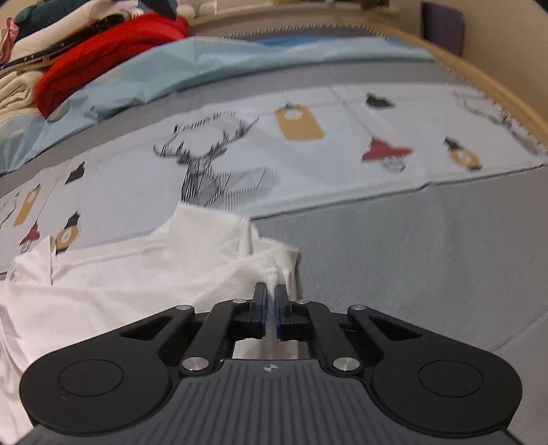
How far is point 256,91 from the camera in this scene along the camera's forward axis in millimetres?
474

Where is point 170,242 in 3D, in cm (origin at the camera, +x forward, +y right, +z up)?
(25.1, -10.5, -1.2)

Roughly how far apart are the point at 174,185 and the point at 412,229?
291 mm

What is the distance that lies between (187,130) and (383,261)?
0.38 meters

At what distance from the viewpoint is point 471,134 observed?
0.32 metres

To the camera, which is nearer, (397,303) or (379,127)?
(397,303)

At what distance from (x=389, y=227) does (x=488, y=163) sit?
0.24 meters

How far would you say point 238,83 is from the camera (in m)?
0.52

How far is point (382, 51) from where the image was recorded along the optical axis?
56.7cm

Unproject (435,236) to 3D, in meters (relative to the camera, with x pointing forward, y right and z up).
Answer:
(0.221, 0.164, -0.006)

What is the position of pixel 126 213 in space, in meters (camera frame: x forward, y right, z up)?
(0.302, -0.193, 0.023)

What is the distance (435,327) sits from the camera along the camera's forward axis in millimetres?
169

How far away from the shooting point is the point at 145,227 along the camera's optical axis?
10.97 inches

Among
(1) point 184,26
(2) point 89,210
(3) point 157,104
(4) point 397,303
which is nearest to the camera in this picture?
(4) point 397,303

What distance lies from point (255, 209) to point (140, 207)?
0.516 feet

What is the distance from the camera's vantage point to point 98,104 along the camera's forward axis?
0.54m

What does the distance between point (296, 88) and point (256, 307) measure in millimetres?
482

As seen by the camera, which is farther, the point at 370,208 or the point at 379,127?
the point at 379,127

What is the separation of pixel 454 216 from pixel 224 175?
0.28m

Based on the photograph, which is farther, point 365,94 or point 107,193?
point 365,94

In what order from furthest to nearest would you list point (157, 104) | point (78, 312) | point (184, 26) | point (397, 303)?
point (184, 26), point (157, 104), point (78, 312), point (397, 303)

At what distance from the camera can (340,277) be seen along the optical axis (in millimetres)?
212

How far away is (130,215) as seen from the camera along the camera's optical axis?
298 mm
